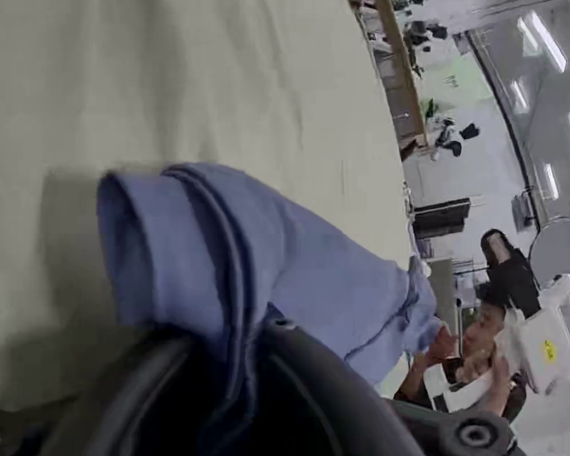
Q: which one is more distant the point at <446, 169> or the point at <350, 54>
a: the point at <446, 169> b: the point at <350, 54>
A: a
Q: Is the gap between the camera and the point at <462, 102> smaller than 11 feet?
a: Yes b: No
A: b
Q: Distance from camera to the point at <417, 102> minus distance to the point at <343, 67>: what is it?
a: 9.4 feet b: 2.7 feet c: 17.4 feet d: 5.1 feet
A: d
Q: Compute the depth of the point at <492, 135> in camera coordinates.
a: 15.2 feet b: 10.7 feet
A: a
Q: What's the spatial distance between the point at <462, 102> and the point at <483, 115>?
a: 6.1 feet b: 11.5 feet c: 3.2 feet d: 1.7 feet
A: d
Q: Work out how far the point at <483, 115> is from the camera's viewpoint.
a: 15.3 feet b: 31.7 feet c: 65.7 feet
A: a
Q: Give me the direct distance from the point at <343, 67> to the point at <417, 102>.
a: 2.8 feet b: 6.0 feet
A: b
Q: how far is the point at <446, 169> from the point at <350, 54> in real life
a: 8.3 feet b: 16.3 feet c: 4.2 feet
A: b
